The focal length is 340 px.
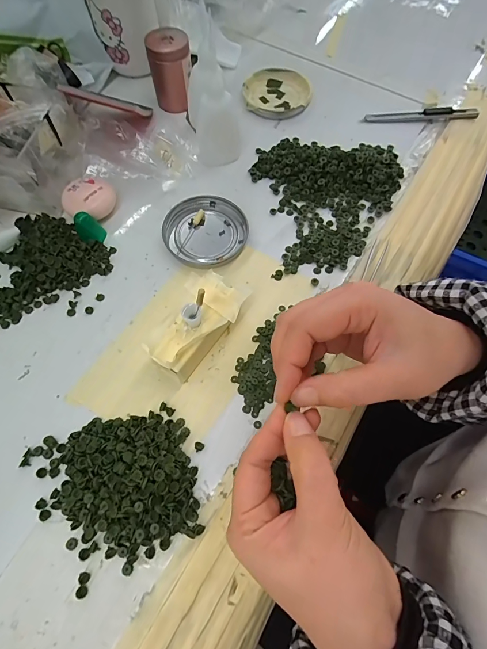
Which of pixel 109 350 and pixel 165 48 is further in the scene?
pixel 165 48

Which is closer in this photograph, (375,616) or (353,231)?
(375,616)

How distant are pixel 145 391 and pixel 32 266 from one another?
0.15 meters

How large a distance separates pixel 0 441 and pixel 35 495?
5.0cm

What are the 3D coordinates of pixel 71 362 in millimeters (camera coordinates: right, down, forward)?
(-141, 31, 279)

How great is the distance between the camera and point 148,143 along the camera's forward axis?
1.194 ft

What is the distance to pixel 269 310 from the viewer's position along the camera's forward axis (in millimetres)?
298

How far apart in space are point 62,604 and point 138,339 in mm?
182

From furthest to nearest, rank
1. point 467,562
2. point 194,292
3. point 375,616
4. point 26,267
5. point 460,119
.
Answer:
point 460,119
point 26,267
point 194,292
point 467,562
point 375,616

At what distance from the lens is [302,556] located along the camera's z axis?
0.526 ft

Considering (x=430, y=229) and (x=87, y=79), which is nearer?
(x=430, y=229)

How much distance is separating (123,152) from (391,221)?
0.28m

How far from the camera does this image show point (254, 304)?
30.0 cm

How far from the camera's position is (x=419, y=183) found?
0.35 meters

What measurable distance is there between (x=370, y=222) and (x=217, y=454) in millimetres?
259

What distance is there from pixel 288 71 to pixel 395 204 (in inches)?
8.99

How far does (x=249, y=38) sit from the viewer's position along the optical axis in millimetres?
457

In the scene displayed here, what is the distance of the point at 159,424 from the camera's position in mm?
252

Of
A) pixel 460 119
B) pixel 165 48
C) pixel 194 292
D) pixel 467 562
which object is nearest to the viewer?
pixel 467 562

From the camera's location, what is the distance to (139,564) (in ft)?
0.74

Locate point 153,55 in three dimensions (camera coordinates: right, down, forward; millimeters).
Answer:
(-92, -276, 349)

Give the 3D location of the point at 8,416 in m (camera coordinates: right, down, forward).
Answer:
(-0.180, 0.070, 0.261)

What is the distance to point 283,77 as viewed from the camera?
0.42m
